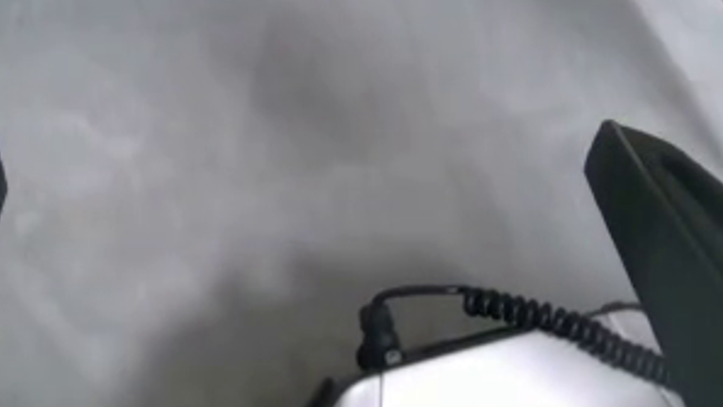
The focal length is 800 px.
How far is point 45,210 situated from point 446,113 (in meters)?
0.44

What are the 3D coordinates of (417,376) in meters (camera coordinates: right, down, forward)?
(0.036, 0.120, 0.566)

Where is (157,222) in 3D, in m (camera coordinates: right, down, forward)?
(-0.209, 0.020, 0.790)

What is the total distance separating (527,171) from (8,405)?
1.934 ft

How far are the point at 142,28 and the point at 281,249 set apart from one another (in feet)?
0.93

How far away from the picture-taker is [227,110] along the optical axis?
838 millimetres

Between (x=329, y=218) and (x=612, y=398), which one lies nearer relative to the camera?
(x=612, y=398)

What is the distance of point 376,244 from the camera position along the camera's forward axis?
840 mm

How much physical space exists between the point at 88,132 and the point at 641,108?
62.0 cm

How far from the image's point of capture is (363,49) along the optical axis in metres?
0.89

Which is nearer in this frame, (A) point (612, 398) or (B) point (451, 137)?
(A) point (612, 398)

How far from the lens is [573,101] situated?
939mm

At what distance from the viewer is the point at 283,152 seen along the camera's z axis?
0.84 m

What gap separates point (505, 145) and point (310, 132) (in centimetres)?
21.6

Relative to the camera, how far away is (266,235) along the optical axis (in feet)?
2.67

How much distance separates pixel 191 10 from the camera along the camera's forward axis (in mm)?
854

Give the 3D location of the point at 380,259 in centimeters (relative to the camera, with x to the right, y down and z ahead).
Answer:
(1.7, 5.8, 83.8)

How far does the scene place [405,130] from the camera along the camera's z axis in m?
0.88

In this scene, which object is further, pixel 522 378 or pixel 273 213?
pixel 273 213

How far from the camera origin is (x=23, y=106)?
78.6cm

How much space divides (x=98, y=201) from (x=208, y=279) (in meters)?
0.14
